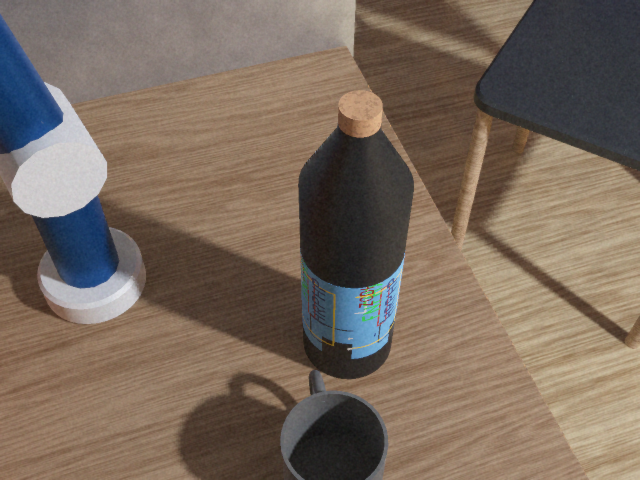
<question>How far does the camera sit from the mug at <333, 437>? Answer in a sentence.</question>
<answer>It's about 70.2 cm away.</answer>
<question>Looking at this photo, what's the depth of the bottle at <353, 241>? Answer in a sentence.</question>
<answer>I'd say 57.1 cm.</answer>
<question>distance camera the surface at <389, 221>
Tell me briefly.</question>
<answer>About 56.3 cm from the camera.</answer>
<question>How far back from the lens is the surface at <11, 99>? Answer in a sentence.</question>
<answer>That's 56.8 cm.</answer>
<question>Could you estimate how far the surface at <357, 228> is from the camera? Tell me briefly.</question>
<answer>55.9 cm or so.</answer>
<question>How far from the mug at <333, 437> is the surface at <6, 335>? Tell me briefly.</question>
<answer>Straight line: 34.4 cm.</answer>
